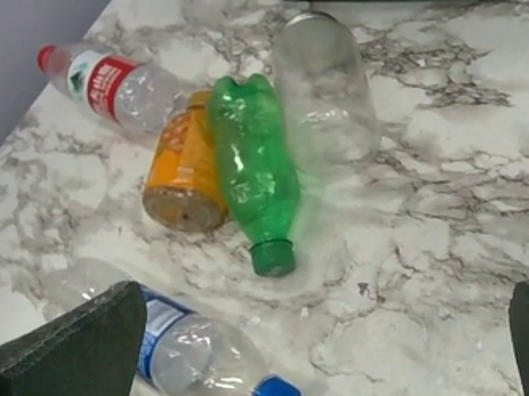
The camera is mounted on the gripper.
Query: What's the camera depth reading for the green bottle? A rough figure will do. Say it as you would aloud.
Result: forty-five centimetres
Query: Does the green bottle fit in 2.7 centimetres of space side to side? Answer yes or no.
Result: no
